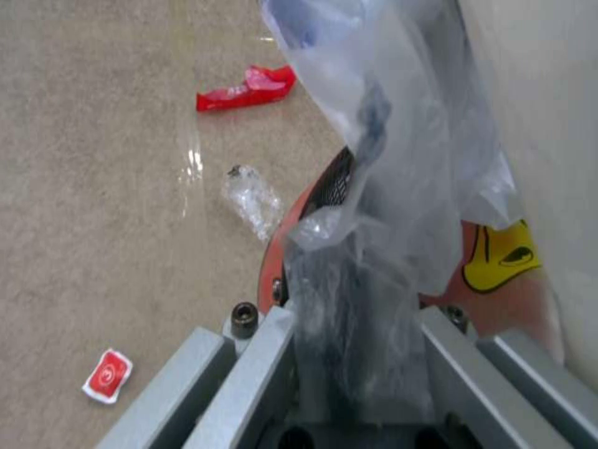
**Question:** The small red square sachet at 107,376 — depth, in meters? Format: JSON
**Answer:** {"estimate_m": 0.405}

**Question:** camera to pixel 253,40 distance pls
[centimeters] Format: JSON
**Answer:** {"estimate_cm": 73.0}

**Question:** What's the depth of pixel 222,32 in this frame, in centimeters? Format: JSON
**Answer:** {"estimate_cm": 71.5}

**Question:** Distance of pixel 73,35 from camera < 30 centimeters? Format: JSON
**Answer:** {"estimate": false}

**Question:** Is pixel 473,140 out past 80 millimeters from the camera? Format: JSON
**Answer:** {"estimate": true}

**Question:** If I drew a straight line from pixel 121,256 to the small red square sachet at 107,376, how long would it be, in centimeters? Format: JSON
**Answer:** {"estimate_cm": 13.6}

